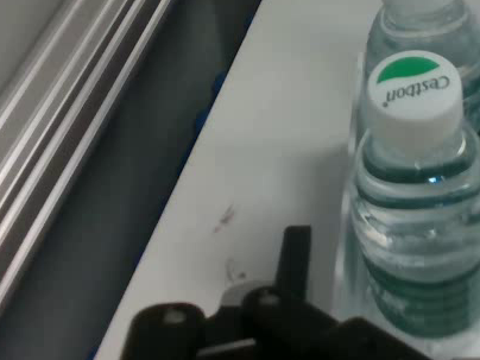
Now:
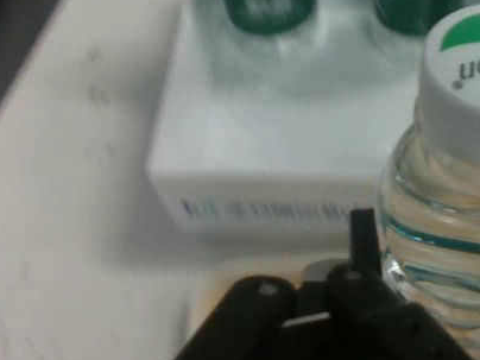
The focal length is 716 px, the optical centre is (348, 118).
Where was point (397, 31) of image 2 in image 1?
out of view
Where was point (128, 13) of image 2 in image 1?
[265, 167]
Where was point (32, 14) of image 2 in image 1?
[145, 141]
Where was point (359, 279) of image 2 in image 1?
on the gripper
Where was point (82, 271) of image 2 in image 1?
out of view
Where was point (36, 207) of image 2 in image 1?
out of view
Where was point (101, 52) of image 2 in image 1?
[236, 215]
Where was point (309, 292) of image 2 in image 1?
on the gripper
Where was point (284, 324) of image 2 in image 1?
on the gripper
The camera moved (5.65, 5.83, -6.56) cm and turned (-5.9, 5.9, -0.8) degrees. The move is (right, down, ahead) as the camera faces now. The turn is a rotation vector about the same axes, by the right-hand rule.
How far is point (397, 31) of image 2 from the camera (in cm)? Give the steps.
Same point in image 1: out of view, so can't triangulate
Depth by eye ≈ 44.9 cm
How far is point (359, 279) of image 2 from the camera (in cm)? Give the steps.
Same point in image 1: it moves with the camera, so can't triangulate
Depth by eye ≈ 13.3 cm
